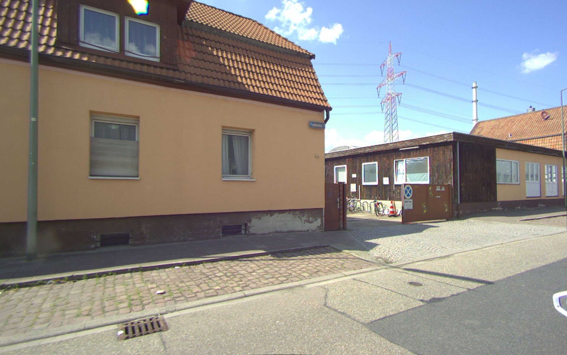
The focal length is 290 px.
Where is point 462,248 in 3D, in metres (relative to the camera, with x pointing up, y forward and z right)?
(-1.69, 7.46, 4.54)

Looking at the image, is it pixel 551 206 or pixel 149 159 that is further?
pixel 551 206

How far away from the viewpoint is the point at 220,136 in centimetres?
864

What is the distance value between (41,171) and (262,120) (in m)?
5.40

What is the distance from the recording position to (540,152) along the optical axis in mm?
20404

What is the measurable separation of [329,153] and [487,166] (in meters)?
10.1

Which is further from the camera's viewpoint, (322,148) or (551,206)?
(551,206)

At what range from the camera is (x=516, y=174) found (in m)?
18.3

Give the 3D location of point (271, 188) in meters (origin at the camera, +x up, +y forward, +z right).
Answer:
(-0.26, 8.93, -0.42)

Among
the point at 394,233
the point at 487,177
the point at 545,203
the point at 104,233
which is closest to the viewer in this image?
the point at 104,233

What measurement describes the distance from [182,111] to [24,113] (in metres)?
3.14

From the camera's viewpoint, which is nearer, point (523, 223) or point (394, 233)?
point (394, 233)

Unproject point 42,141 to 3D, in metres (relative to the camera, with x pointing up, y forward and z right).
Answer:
(0.77, 6.10, -5.11)

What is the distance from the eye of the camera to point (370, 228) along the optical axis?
10.5m

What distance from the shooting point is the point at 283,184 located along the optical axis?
361 inches

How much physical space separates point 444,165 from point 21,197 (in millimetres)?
16087

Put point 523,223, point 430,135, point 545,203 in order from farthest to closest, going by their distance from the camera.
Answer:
point 545,203 > point 430,135 > point 523,223

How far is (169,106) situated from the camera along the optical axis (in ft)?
24.4

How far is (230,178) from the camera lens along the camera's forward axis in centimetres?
826

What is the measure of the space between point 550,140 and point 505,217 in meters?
25.2

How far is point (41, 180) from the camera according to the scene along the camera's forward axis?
6106 mm

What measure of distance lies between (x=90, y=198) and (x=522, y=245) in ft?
35.6

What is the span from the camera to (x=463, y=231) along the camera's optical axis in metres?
9.85
